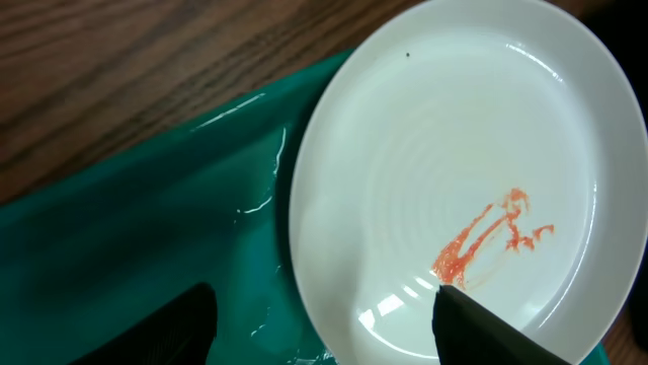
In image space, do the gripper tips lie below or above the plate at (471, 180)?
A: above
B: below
B
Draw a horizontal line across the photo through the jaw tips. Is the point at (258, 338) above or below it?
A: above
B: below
B
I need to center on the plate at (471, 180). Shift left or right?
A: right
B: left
A
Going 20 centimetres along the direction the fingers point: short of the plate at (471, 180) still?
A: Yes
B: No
B
